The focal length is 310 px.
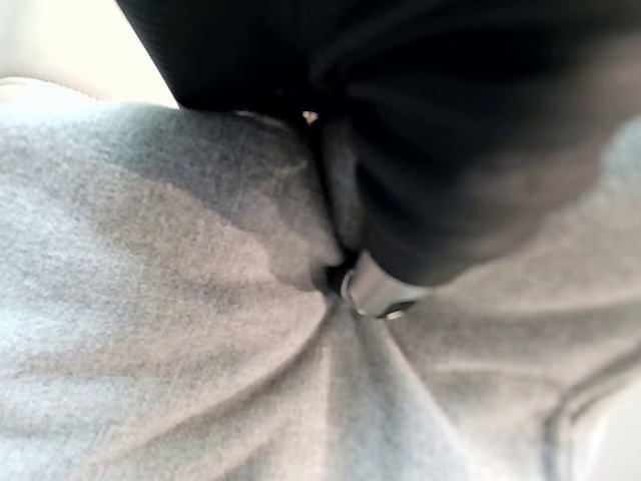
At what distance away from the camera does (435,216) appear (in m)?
0.067

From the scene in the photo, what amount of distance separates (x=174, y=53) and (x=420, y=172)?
57mm

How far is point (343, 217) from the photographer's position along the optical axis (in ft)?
0.291

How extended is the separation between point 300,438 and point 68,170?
0.099m

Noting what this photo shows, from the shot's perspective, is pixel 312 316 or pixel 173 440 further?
pixel 312 316

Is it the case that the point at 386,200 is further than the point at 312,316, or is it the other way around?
the point at 312,316

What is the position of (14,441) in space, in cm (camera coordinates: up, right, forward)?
(-4.1, -7.1, 7.0)

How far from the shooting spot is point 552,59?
0.043 m

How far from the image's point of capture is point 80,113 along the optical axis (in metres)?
0.083

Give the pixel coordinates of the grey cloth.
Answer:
(150, 300)

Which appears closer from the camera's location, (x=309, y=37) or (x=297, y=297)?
(x=309, y=37)

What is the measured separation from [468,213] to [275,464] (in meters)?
0.083

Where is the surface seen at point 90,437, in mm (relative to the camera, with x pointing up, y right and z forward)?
(-41, -55, 73)

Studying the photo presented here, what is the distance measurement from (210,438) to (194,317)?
0.033m

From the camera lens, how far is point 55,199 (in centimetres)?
8.3

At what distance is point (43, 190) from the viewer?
83 mm

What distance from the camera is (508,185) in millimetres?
59

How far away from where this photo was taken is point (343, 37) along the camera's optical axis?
5.6 cm
